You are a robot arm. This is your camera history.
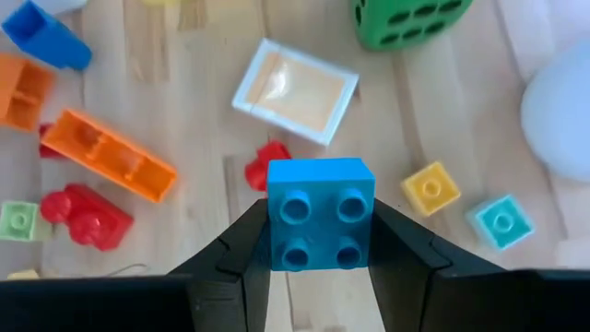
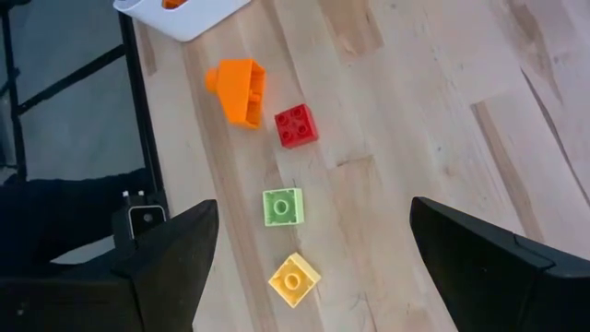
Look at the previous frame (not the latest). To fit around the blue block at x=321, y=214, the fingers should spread 3.1 cm.
